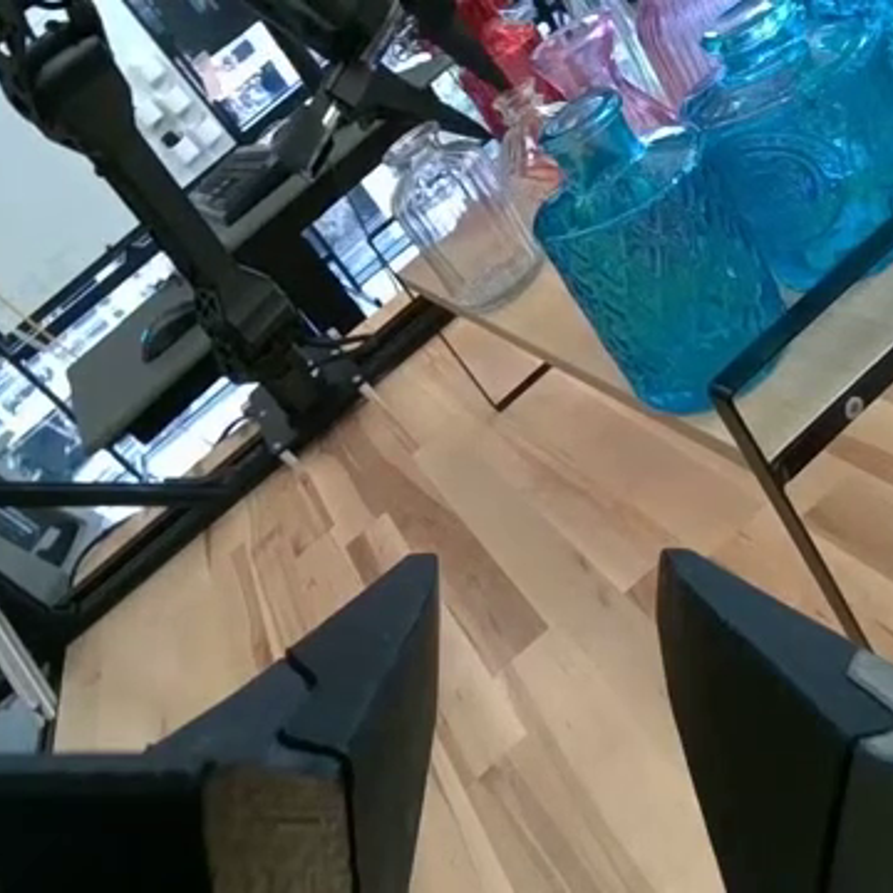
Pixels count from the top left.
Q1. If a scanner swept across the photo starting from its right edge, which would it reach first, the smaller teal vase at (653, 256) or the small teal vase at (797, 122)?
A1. the small teal vase

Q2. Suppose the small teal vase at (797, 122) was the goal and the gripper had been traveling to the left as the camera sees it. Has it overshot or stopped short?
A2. overshot

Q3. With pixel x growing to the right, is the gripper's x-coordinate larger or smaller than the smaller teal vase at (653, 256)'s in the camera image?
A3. smaller

